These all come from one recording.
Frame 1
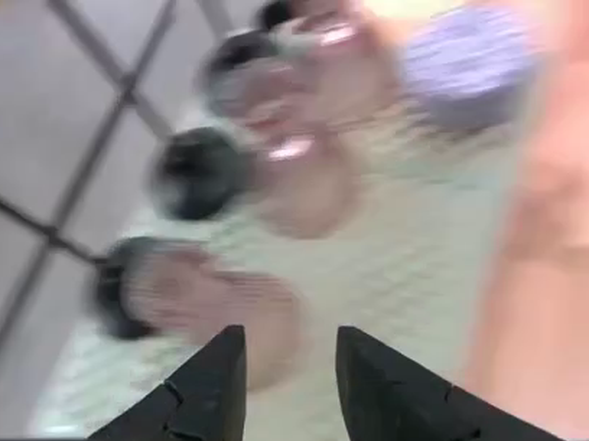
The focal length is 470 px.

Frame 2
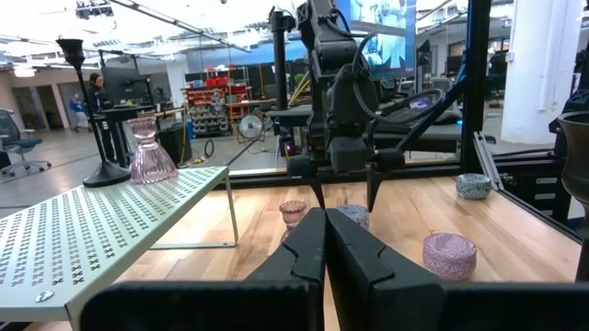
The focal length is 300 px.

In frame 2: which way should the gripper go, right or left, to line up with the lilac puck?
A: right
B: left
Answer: A
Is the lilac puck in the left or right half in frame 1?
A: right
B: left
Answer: A
